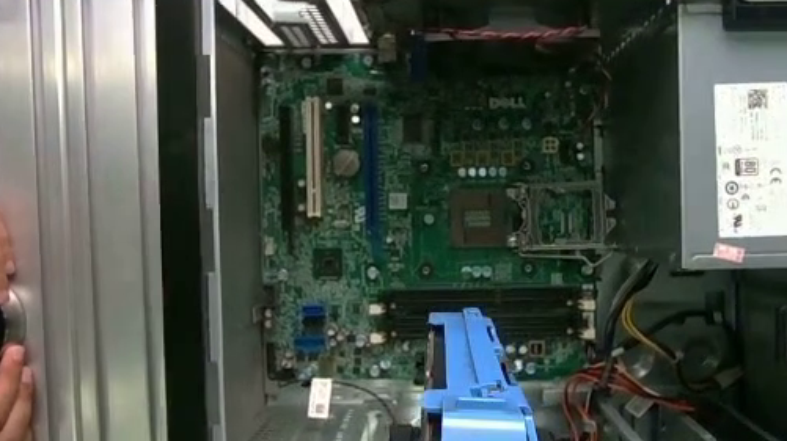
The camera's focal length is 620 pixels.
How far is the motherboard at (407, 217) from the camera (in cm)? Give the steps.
Actual size ≈ 24.6 cm
Opposite edges: (263, 220), (605, 213)
Size in pixels = √((605 − 263)² + (220 − 213)²) = 342 px
Depth = focal length × actual size / size in pixels = 620 × 24.6 / 342 = 44.6 cm
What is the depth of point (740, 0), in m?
0.301
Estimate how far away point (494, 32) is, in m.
0.309
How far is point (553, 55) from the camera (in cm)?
39.6
